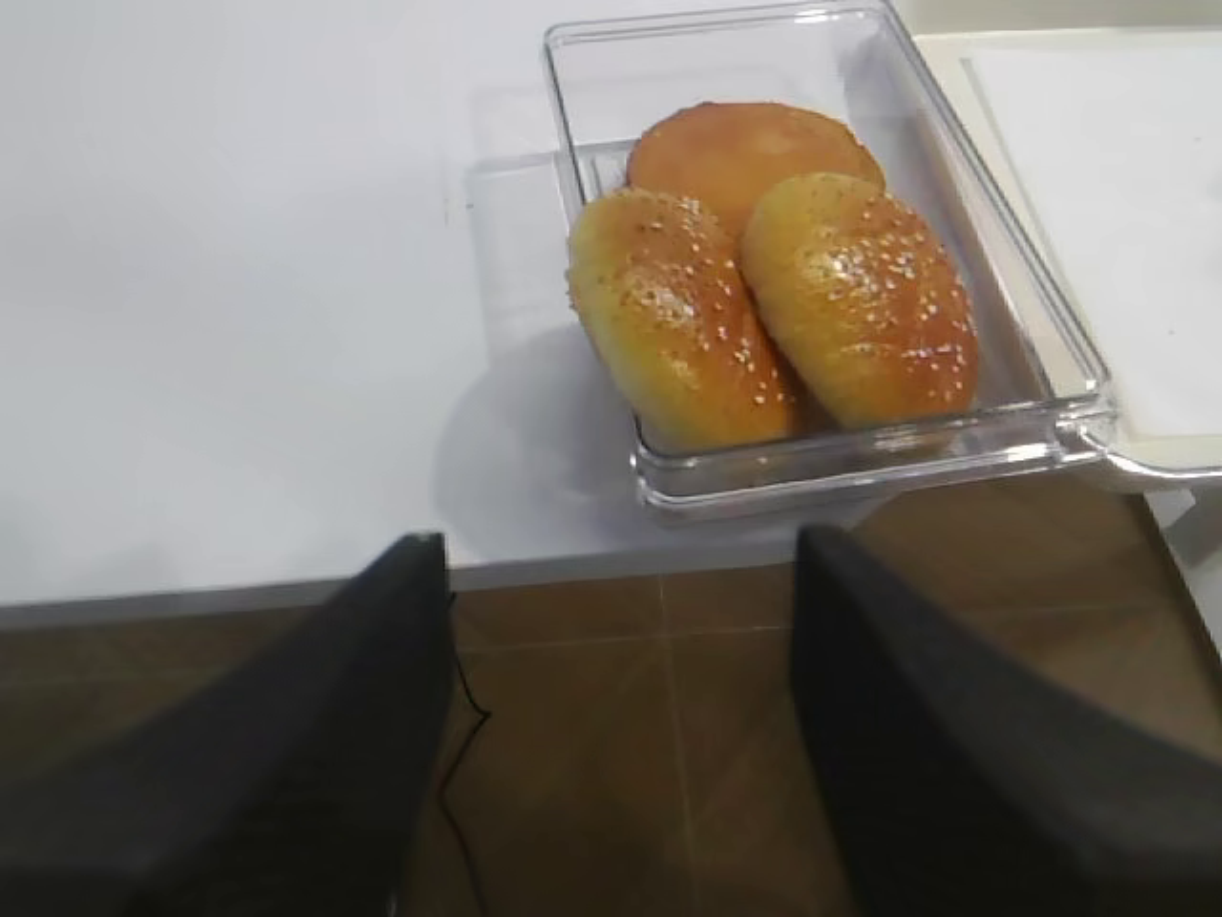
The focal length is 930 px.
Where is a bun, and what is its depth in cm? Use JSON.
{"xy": [854, 281], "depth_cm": 25.7}
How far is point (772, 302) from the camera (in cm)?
25.9
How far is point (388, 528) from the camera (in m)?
0.288
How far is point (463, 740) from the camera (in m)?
1.021
